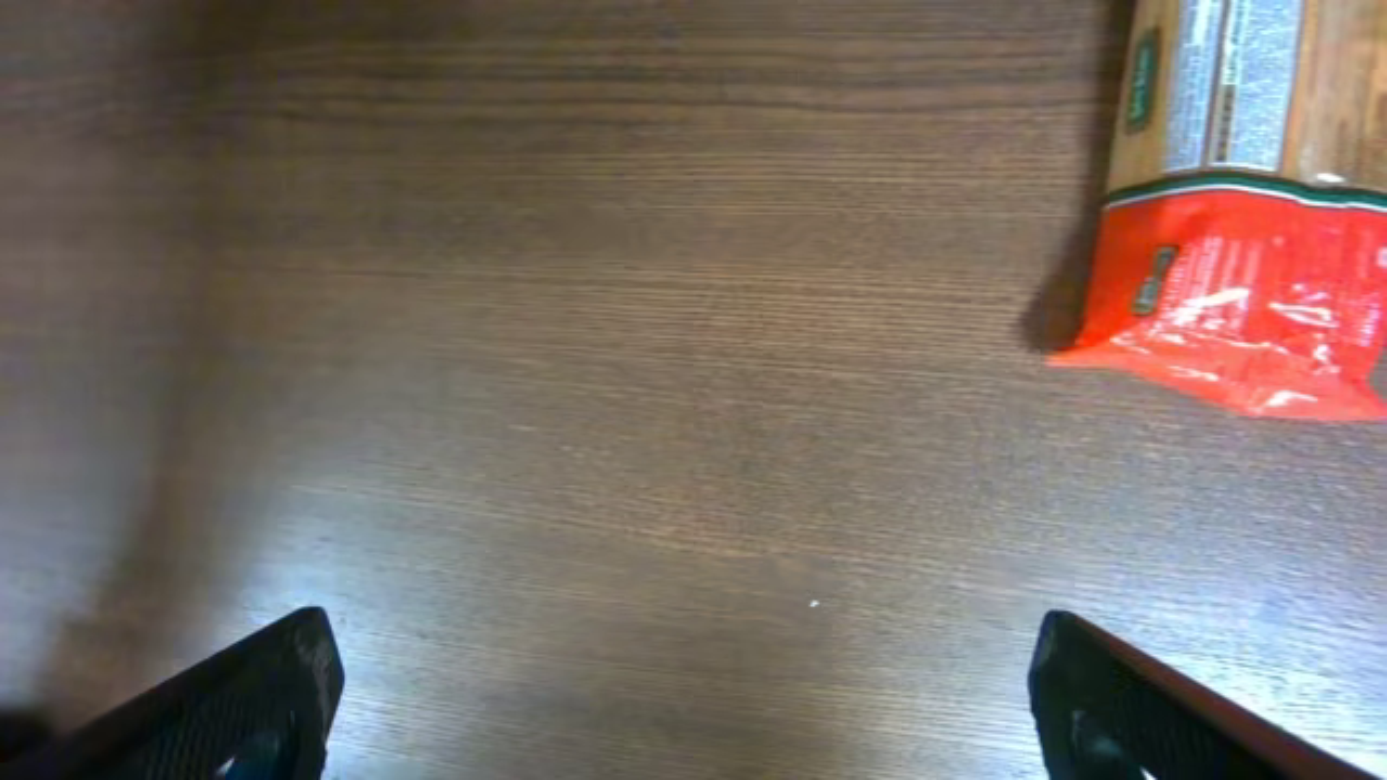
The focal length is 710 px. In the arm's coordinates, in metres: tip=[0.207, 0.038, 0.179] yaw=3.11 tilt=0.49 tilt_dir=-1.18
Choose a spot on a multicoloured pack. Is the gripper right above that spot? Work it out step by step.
Multicoloured pack: pixel (1236, 313)
Spot straight below the gripper: (791, 484)
Offset right in the image ≈ 0.139 m
Offset up in the image ≈ 0.061 m
Image right, in the arm's axes = (cos(yaw), sin(yaw)) = (cos(3.11), sin(3.11)) = (-1.000, 0.032)
Image up, in the arm's axes = (-sin(yaw), cos(yaw)) = (-0.032, -1.000)
Move = offset right × image right + offset up × image up = 0.139 × (-1.000, 0.032) + 0.061 × (-0.032, -1.000) = (-0.141, -0.057) m
Goal = tip + move = (0.207, 0.038) + (-0.141, -0.057) = (0.066, -0.019) m
Distance to move = √((-0.141)² + (-0.057)²) = 0.152 m
Lined up (within 0.02 m)? 0.152 ≥ 0.02, so no
